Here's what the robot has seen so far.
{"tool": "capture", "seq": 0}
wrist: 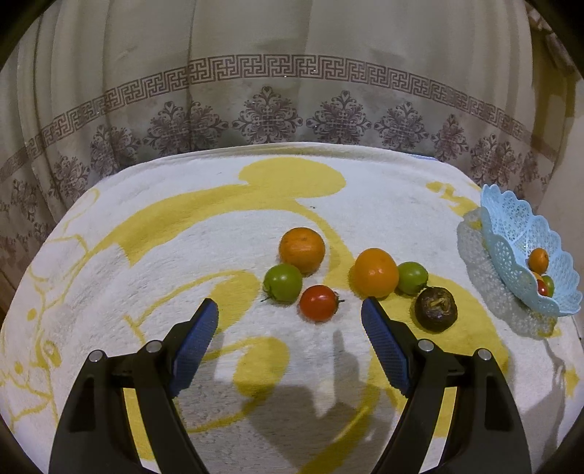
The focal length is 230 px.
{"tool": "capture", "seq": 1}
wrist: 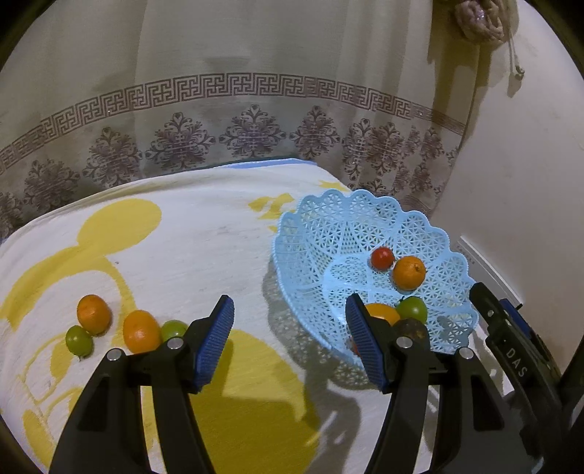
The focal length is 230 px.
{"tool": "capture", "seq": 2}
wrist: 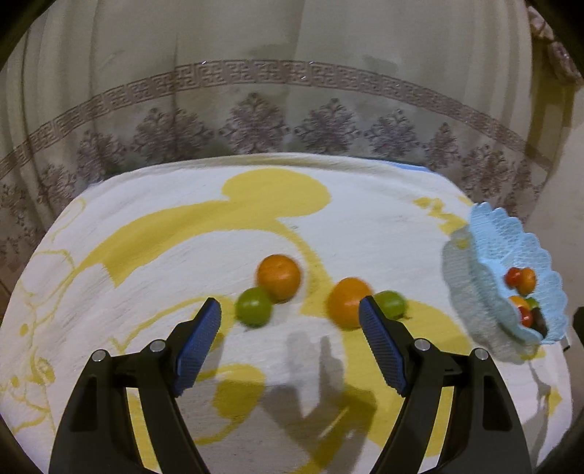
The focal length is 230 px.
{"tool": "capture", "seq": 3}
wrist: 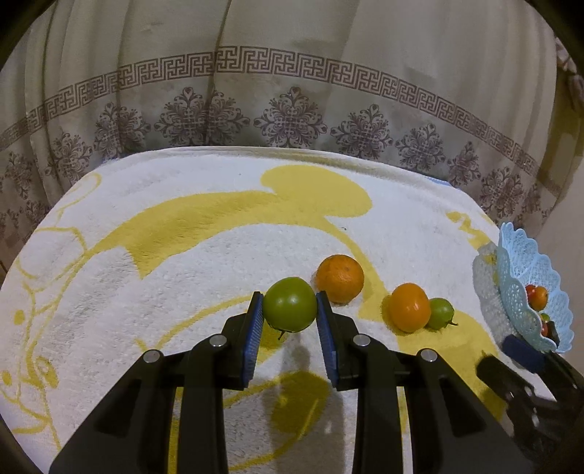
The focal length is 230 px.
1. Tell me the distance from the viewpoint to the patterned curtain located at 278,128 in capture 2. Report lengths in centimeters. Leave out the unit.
41.0
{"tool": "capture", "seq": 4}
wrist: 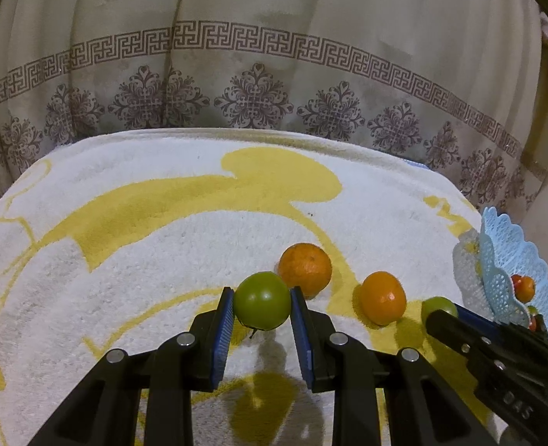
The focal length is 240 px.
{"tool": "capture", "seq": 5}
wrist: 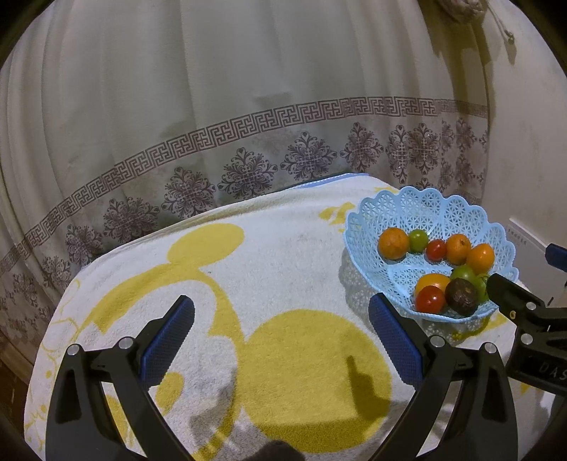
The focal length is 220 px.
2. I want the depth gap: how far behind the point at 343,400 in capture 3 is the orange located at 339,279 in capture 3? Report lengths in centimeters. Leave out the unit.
4.3
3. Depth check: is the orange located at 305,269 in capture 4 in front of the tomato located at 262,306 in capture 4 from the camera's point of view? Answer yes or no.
no
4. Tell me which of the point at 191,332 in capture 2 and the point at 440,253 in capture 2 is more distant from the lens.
point at 440,253 in capture 2
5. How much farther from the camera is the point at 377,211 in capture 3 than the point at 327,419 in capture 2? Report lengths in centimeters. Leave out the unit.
16.2
